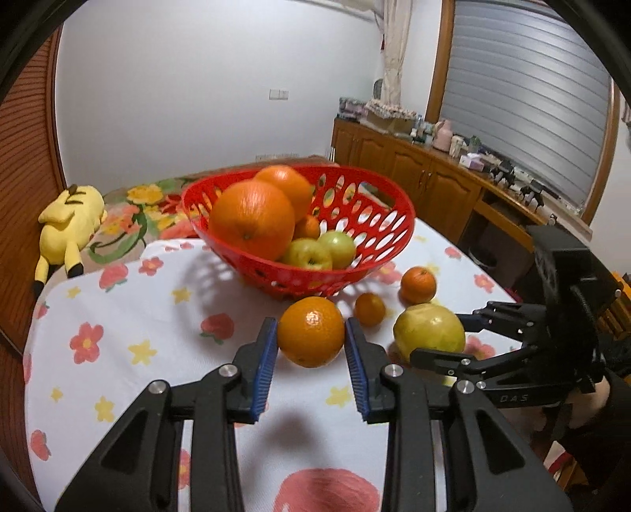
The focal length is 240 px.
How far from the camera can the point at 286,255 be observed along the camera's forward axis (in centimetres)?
22.6

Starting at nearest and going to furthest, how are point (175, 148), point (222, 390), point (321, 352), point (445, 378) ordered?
point (222, 390) → point (321, 352) → point (445, 378) → point (175, 148)

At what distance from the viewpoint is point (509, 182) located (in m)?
1.059

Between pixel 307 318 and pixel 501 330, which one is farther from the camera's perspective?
pixel 501 330

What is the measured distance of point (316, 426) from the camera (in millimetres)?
158

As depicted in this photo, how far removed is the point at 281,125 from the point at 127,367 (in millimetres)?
2180

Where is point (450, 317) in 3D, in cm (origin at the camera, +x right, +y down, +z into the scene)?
(12.1, 5.0, 18.8)

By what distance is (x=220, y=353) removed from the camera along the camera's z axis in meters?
0.197

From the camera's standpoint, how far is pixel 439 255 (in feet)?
1.213

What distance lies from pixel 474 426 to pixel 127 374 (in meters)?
0.249

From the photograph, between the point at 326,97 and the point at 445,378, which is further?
the point at 326,97

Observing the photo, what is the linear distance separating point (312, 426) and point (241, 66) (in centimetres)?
214.3

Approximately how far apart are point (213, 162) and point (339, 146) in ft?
3.835

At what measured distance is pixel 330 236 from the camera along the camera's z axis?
278 millimetres

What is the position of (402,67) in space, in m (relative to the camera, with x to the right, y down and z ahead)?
(0.809, -1.786, 1.576)

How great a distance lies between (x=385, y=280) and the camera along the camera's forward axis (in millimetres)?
306

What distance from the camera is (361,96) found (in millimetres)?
2003

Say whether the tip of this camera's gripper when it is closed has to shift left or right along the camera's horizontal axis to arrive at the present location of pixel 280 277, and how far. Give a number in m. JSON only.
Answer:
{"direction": "left", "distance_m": 0.024}

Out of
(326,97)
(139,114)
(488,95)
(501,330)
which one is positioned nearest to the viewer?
(501,330)

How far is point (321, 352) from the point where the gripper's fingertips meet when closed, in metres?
0.023

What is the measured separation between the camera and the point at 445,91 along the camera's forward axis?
1412mm

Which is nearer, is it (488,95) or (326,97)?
(488,95)

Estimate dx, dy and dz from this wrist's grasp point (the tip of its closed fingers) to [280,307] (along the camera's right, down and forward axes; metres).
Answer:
(-0.035, 0.013, 0.120)

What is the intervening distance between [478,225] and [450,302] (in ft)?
4.525

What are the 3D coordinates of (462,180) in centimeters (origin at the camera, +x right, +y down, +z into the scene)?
(86.7, -47.4, 116.7)

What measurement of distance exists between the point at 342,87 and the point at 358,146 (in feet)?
2.226

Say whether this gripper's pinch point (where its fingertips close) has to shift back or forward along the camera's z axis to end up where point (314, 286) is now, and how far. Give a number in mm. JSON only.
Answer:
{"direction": "forward", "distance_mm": 61}
